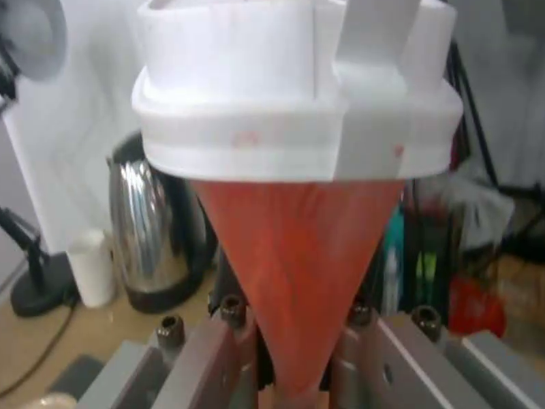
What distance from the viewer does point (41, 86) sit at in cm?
71.9

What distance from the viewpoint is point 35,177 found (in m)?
0.870

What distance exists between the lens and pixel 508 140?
2306 millimetres

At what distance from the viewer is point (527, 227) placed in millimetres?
1843

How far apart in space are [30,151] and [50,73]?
17.37 inches

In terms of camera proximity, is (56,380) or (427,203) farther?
(427,203)

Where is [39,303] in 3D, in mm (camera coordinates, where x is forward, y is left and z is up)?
(604, 447, -142)

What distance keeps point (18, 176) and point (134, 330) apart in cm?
62.3

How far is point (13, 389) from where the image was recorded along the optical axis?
1.619 ft

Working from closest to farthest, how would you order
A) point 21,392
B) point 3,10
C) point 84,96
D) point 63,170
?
point 3,10
point 21,392
point 84,96
point 63,170

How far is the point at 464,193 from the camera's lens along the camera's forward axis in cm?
165.4

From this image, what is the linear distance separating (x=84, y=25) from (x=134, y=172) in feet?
0.850

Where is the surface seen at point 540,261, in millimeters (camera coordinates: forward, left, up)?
(1659, -1288, -205)

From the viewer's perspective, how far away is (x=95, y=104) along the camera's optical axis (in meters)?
0.664

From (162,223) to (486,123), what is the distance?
245.6 centimetres

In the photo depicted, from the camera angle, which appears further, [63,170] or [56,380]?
[63,170]

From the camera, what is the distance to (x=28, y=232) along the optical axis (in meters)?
0.637

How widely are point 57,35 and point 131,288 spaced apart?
0.336 meters

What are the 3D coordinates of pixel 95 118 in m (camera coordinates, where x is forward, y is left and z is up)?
(0.680, 0.377, 0.137)

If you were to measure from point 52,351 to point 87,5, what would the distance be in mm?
462

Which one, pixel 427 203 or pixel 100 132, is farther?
pixel 427 203

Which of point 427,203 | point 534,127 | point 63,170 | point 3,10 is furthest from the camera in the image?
point 534,127

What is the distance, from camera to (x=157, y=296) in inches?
22.90
